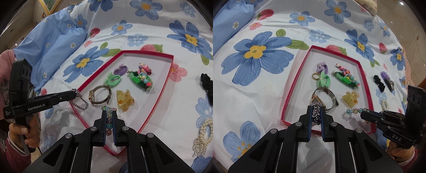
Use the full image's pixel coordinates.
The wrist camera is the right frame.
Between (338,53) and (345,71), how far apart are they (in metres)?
0.104

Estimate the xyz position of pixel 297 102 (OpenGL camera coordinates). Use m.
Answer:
(-0.040, -0.033, -0.172)

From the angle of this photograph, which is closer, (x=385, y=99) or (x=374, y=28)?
(x=385, y=99)

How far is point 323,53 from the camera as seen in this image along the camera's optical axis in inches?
12.28

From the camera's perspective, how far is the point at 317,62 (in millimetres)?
272

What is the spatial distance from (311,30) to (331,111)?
39.4cm

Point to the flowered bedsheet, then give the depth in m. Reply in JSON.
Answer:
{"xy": [253, 93], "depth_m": 0.145}

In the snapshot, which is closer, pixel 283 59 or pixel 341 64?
pixel 283 59

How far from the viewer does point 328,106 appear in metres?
0.189

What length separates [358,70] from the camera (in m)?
0.304

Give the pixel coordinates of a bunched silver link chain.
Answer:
(316, 115)

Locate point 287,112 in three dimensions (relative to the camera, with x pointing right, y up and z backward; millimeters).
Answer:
(-55, -49, -152)

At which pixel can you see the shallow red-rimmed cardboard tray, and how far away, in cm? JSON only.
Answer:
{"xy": [298, 79], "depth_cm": 20.5}

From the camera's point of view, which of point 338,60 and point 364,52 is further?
point 364,52

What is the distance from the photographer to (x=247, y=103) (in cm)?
12.8

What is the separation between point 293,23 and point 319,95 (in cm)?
39.9

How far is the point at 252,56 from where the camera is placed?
7.70 inches

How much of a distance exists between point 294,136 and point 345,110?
6.28 inches

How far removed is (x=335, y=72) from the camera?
25.3 centimetres

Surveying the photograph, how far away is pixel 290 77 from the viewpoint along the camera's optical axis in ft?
0.677
